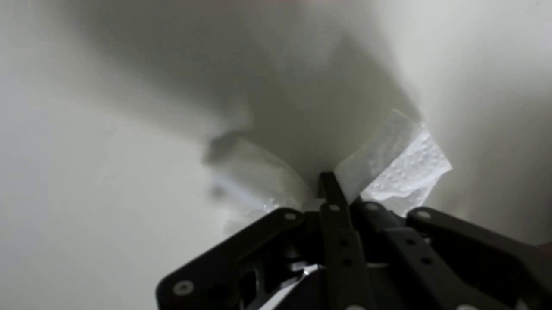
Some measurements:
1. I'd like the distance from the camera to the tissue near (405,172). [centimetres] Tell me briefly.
Measured from the camera, the tissue near (405,172) is 15.6 centimetres away.
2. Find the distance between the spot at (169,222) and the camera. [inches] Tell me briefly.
The camera sees the spot at (169,222) at a depth of 6.3 inches.
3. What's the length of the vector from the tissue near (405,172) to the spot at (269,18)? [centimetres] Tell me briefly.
The distance separating the tissue near (405,172) and the spot at (269,18) is roughly 9.6 centimetres.
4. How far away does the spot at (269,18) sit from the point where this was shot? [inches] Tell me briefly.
The z-distance from the camera to the spot at (269,18) is 5.2 inches.
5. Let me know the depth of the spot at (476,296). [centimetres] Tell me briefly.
From where the picture was taken, the spot at (476,296) is about 7.3 centimetres away.
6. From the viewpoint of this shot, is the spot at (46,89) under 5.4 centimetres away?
no
